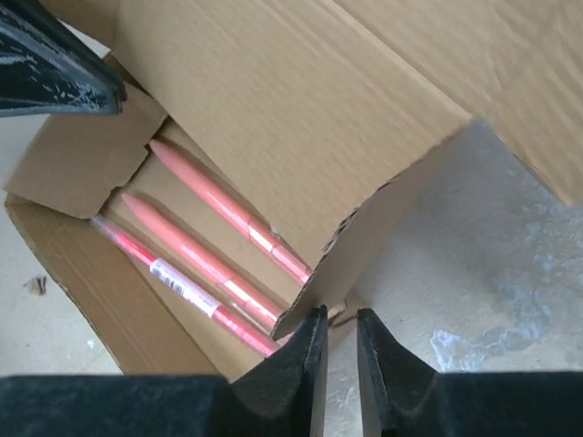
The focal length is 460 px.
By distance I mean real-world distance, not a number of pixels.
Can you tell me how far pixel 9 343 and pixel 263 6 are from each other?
0.993 ft

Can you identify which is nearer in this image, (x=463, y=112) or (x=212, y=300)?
(x=463, y=112)

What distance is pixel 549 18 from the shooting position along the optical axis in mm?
94

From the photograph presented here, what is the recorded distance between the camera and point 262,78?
0.552 feet

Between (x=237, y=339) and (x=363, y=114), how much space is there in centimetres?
15.5

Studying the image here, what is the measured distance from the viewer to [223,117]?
7.48 inches

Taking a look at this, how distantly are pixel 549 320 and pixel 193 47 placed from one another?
0.621ft

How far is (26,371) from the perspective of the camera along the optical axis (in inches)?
13.06

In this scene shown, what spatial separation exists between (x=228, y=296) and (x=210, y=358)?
0.128 ft

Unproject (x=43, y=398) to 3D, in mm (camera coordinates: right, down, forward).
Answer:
(-18, 13, 35)

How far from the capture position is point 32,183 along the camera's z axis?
0.263m

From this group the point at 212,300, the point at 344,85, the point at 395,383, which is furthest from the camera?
the point at 212,300

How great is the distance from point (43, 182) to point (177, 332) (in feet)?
0.354

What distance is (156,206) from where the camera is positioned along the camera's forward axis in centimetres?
28.0

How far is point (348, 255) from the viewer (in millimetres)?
151

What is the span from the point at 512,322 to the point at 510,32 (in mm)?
139

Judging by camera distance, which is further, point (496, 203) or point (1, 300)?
point (1, 300)

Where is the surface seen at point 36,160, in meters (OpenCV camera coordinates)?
(-0.131, -0.030, 0.257)

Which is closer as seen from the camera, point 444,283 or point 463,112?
point 463,112

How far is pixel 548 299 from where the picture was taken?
18.9 cm

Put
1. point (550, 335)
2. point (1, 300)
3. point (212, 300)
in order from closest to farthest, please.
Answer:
point (550, 335)
point (212, 300)
point (1, 300)

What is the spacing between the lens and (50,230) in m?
0.268

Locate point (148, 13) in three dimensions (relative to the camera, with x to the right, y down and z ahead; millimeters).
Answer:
(-60, -88, 206)
